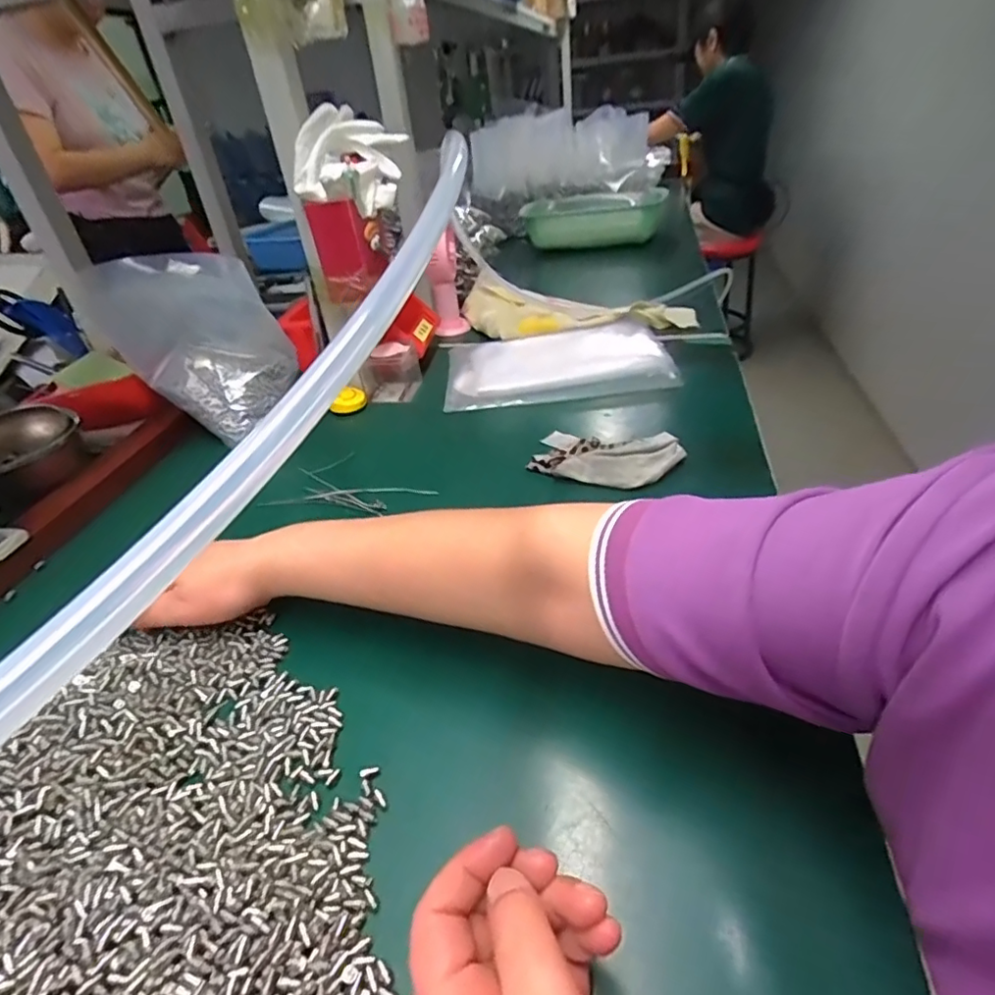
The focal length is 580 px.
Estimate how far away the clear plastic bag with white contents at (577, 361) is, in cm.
69.3
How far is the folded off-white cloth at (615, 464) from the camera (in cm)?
52.4
